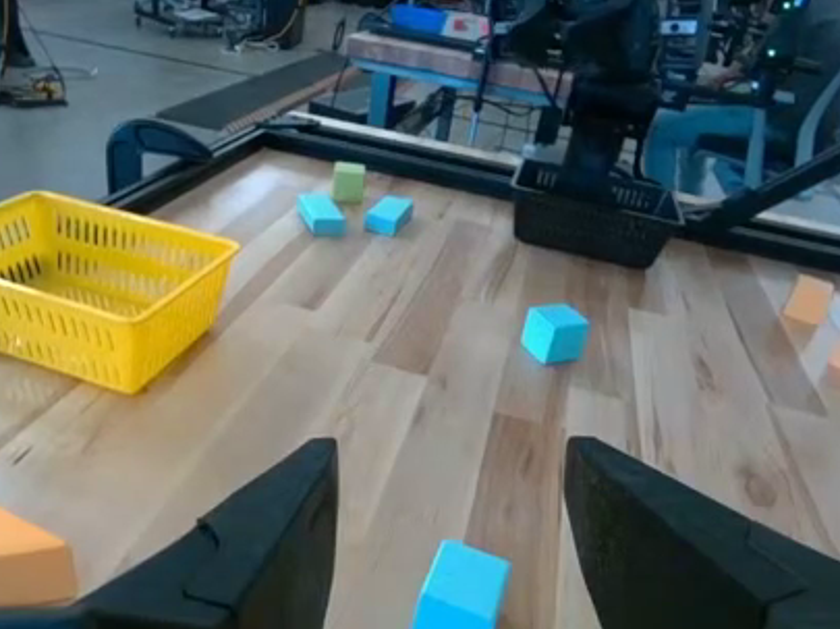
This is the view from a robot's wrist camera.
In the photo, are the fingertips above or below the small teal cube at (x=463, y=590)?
In the photo, the fingertips are above the small teal cube at (x=463, y=590).
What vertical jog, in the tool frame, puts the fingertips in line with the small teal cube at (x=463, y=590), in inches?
Looks like 4.5 in down.
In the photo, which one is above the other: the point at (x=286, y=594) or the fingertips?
The fingertips appear above the point at (x=286, y=594) in the photo.
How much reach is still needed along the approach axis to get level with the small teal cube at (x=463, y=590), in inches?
4.4 in ahead.
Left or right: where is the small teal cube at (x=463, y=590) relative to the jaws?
right
